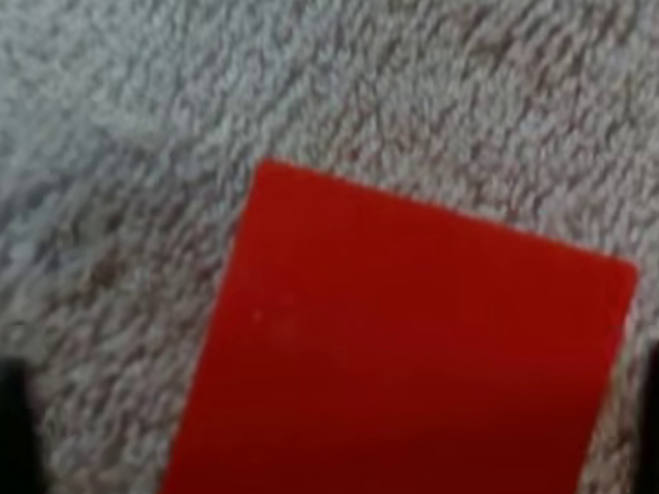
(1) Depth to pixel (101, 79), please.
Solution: ~14.3 centimetres
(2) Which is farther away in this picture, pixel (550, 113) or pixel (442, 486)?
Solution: pixel (550, 113)
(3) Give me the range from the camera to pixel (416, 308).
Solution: ~10.5 centimetres
